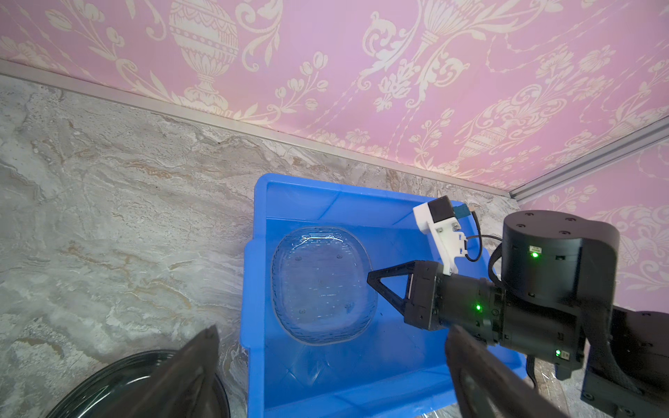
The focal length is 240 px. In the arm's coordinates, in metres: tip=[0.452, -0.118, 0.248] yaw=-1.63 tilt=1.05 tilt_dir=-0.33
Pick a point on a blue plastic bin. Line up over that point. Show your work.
Blue plastic bin: at (377, 375)
Spot straight below the gripper: (262, 346)
Error right in the image ≈ 0.176 m
Error up in the image ≈ -0.032 m
Image right, in the arm's axes = (cos(yaw), sin(yaw)) = (cos(-1.63), sin(-1.63)) = (-0.059, -0.998)
Image up, in the arm's axes = (-sin(yaw), cos(yaw)) = (0.998, -0.059)
Move = error right * image right + error up * image up = 0.176 * (-0.059, -0.998) + (-0.032) * (0.998, -0.059) = (-0.042, -0.174) m
Goal = tip + move = (0.452, -0.118) + (-0.042, -0.174) = (0.410, -0.292) m
Length of the move = sqrt((-0.042)^2 + (-0.174)^2) = 0.179 m
Lined up before the move (within 0.02 m)? 0.179 >= 0.02, so no
